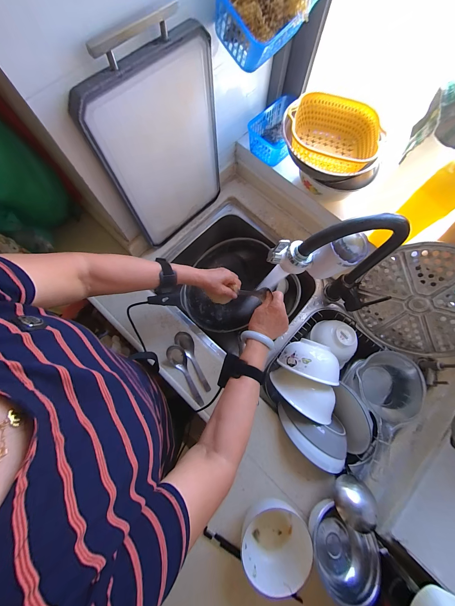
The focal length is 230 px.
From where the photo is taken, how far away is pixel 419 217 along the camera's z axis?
1.508ft

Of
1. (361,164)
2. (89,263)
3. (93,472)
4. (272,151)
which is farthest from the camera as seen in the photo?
(272,151)

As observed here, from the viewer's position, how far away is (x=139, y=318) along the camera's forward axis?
62.9cm

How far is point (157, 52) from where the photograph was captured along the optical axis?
1.192 feet

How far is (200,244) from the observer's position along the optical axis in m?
0.814

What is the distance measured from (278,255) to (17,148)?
1.780 ft

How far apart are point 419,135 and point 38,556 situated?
2.376 ft

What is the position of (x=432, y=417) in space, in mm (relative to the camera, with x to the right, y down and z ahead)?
(503, 281, 556)

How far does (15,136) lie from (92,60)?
0.255 m

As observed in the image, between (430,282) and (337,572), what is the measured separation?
0.604m

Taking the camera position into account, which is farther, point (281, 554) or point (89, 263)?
point (281, 554)

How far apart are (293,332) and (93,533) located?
0.556 meters

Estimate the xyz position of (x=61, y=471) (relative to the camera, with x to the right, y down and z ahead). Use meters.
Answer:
(-0.135, 0.137, 0.188)

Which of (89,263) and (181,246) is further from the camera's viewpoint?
(181,246)

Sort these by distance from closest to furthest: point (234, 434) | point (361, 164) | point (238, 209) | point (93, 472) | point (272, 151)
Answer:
1. point (93, 472)
2. point (234, 434)
3. point (361, 164)
4. point (272, 151)
5. point (238, 209)

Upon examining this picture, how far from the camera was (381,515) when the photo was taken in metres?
0.478

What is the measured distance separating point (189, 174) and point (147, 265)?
0.269m

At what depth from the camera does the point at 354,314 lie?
25.71 inches

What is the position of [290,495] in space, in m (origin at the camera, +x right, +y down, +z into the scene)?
(0.141, 0.432, 0.509)

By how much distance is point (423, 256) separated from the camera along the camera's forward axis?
0.499 meters

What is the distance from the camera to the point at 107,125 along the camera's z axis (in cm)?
37.6

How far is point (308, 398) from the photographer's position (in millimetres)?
533

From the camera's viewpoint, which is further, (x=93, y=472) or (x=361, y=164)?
(x=361, y=164)
